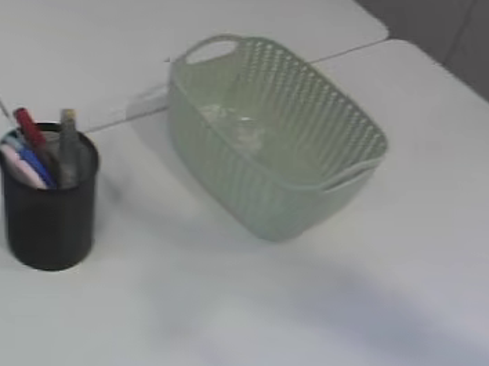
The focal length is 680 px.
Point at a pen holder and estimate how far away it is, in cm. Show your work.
Position in the image: (49, 223)
Endpoints: (4, 209), (93, 198)
Size in the image = √((93 − 4)² + (209 − 198)²) = 90 px
Physical size ≈ 7.6 cm
Distance = focal length × physical size ÷ size in the image = 680 × 7.6 ÷ 90 = 57.4 cm
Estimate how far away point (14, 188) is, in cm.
54.7
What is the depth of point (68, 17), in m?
0.868
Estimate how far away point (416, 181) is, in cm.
77.7
